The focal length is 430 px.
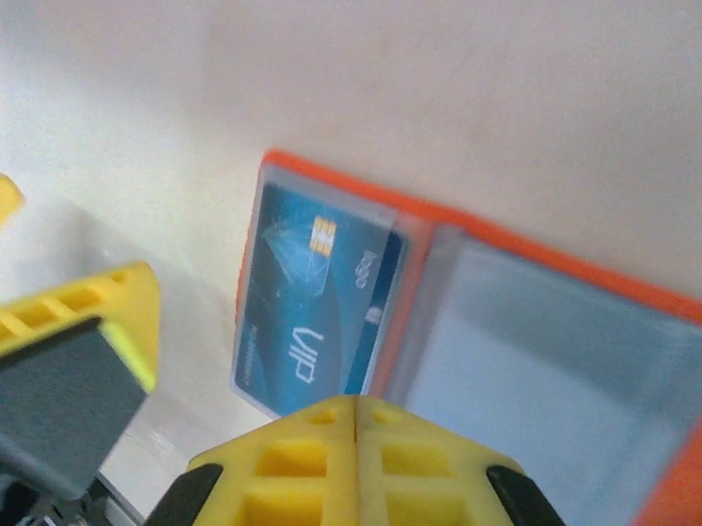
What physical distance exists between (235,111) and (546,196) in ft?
0.368

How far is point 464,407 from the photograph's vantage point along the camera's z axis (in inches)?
5.11

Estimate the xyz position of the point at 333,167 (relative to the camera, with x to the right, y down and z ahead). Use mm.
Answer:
(-5, -32, 142)

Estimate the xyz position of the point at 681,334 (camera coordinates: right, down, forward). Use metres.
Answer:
(0.078, 0.017, 0.099)

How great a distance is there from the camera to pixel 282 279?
0.159 meters

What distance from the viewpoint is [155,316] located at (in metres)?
0.147

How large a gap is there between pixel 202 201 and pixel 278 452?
13.1 centimetres

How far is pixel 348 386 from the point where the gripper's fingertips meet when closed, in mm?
59

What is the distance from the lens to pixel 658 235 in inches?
3.93

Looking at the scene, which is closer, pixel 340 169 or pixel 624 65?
pixel 624 65

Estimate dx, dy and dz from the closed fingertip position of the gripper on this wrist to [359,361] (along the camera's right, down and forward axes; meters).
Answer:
(0.002, 0.000, 0.053)

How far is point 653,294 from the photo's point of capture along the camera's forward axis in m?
0.102

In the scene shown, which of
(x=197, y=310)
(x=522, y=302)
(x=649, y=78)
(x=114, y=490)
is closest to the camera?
(x=649, y=78)

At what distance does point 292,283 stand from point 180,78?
0.094 meters

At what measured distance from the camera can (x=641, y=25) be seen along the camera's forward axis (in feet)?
0.307

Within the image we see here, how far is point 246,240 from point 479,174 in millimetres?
94

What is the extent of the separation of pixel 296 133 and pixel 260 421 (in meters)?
0.124

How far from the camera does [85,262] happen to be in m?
0.241

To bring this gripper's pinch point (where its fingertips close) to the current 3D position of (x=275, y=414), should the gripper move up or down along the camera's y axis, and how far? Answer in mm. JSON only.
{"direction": "down", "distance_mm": 28}

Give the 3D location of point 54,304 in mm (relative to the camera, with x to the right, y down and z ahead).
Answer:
(-83, 12, 120)

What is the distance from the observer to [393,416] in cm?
8.1

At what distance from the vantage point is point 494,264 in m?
0.120

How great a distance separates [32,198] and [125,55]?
0.426ft

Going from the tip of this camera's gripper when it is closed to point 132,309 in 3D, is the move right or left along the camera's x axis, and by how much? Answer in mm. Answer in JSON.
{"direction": "left", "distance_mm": 67}

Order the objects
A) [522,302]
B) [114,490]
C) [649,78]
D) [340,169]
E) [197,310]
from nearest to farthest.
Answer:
[649,78] → [522,302] → [340,169] → [197,310] → [114,490]

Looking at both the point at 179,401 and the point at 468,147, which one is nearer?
the point at 468,147

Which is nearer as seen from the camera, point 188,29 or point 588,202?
point 588,202
